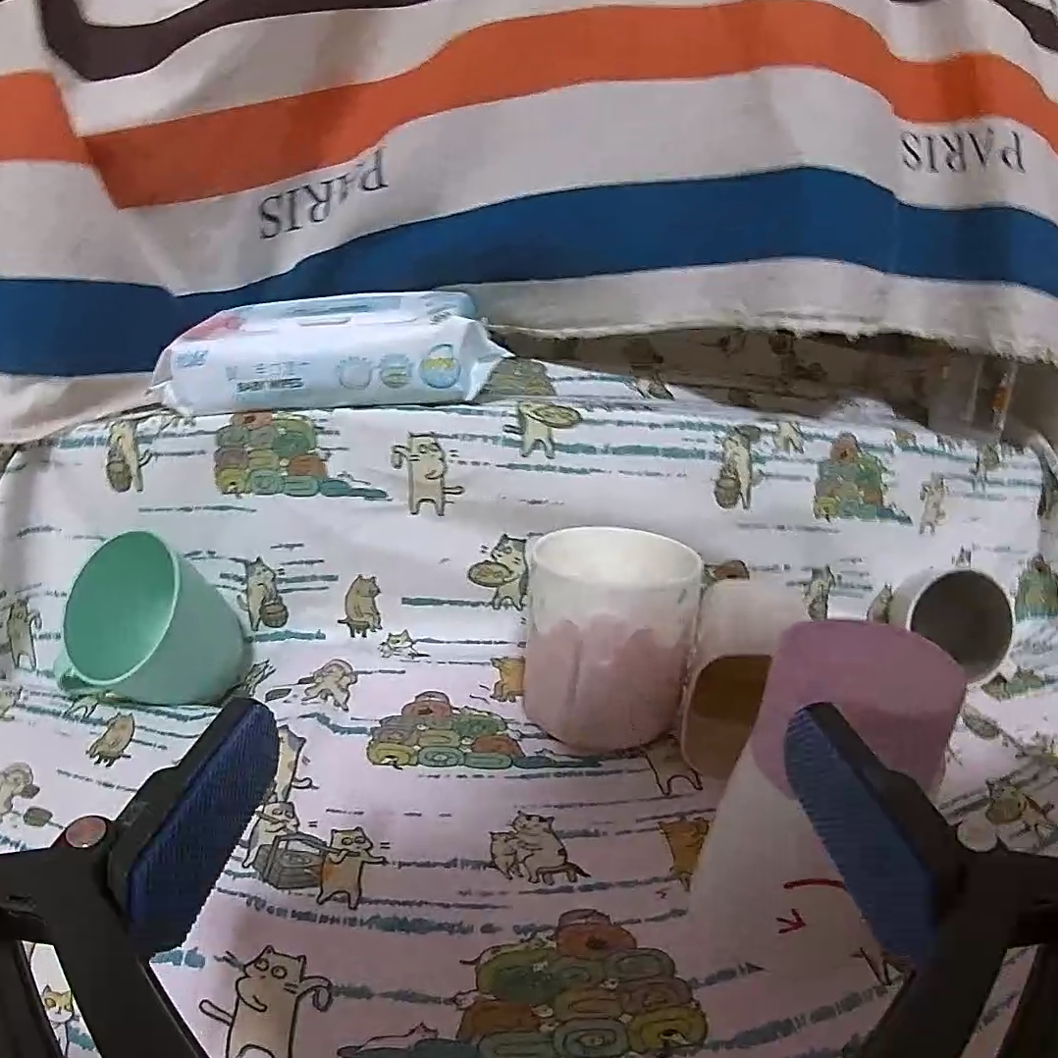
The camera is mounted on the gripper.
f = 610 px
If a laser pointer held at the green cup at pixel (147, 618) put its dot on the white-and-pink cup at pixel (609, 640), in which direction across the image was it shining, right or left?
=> Right.
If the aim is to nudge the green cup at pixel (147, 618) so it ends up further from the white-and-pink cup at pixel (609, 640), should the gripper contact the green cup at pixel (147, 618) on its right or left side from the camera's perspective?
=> Right.
